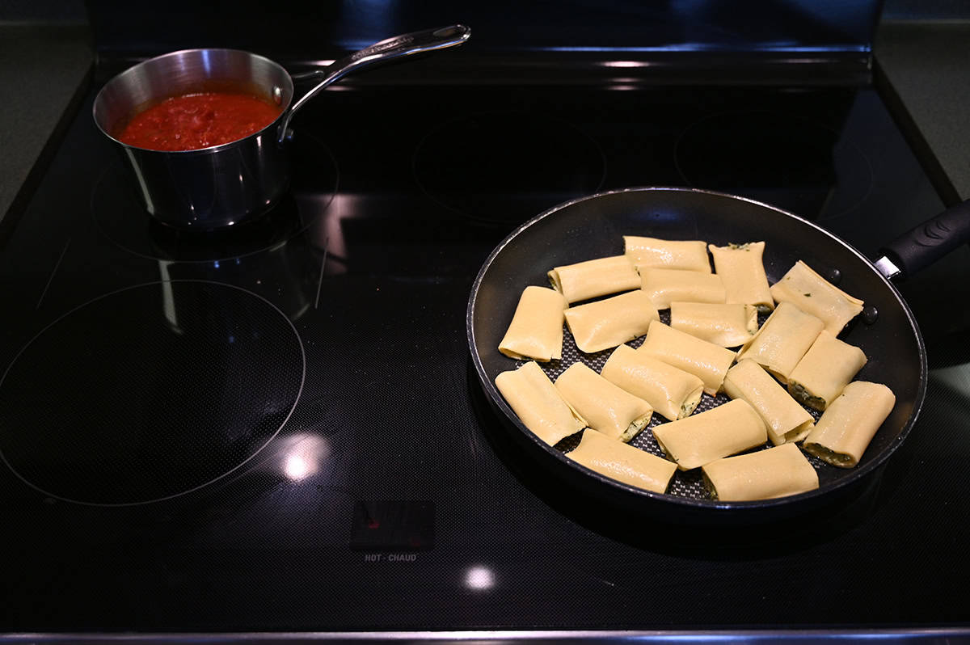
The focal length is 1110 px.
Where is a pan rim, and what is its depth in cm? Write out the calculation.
Pixel: (664, 496)
Opposite edges: (466, 310), (916, 419)
Span in the image = √((916 − 466)² + (419 − 310)²) = 463 px
True span ≈ 29.0 cm
Depth = focal length × true span / span in the image = 1110 × 29.0 / 463 = 69.5 cm
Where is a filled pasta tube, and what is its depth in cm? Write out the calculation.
Pixel: (622, 461)
Opposite edges: (576, 446), (670, 478)
Span in the image = √((670 − 576)² + (478 − 446)²) = 99 px
True span ≈ 6.6 cm
Depth = focal length × true span / span in the image = 1110 × 6.6 / 99 = 74.0 cm
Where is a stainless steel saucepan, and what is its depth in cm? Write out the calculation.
Pixel: (236, 161)
Opposite edges: (131, 166), (466, 27)
Span in the image = √((466 − 131)² + (166 − 27)²) = 363 px
True span ≈ 28.7 cm
Depth = focal length × true span / span in the image = 1110 × 28.7 / 363 = 87.8 cm
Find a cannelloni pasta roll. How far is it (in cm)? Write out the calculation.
Pixel: (761, 474)
Opposite edges: (705, 480), (814, 470)
Span in the image = √((814 − 705)² + (480 − 470)²) = 109 px
True span ≈ 7.1 cm
Depth = focal length × true span / span in the image = 1110 × 7.1 / 109 = 72.3 cm
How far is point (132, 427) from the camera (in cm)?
77.0
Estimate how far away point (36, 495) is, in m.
0.73
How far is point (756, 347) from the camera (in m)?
0.82
